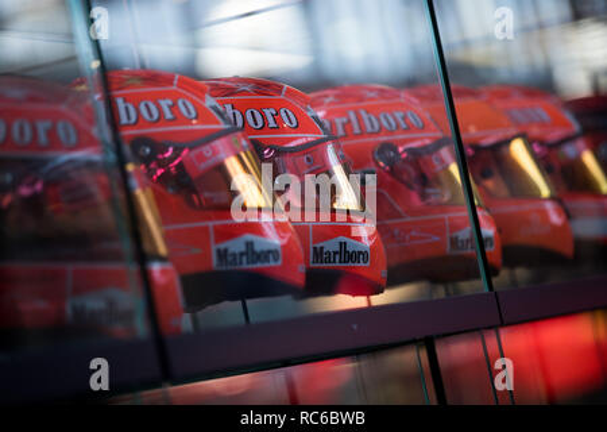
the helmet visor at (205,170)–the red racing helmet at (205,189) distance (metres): 0.02
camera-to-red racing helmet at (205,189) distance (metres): 1.22
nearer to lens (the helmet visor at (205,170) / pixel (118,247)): pixel (118,247)
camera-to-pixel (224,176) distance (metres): 1.23
